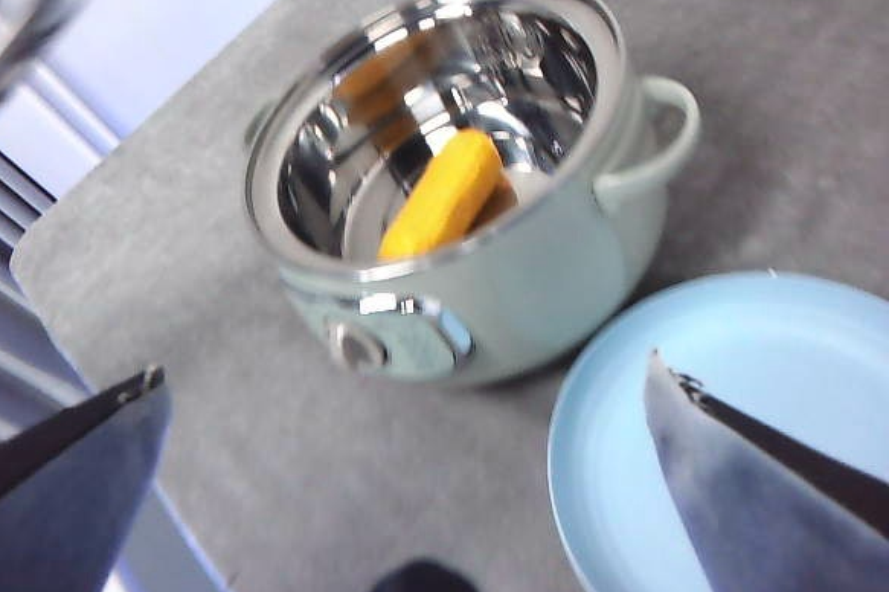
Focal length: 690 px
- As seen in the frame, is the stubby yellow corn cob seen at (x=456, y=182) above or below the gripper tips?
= Above.
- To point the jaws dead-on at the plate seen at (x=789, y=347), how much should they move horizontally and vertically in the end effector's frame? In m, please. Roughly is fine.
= right 0.19 / down 0.10
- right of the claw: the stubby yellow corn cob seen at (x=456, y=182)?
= Yes.
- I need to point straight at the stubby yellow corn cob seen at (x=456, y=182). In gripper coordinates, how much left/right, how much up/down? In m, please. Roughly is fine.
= right 0.03 / down 0.04
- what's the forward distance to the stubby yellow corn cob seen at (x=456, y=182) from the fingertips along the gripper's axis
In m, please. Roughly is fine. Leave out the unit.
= 0.29
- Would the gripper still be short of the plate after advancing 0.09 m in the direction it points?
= Yes.
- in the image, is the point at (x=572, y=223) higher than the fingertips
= Yes.
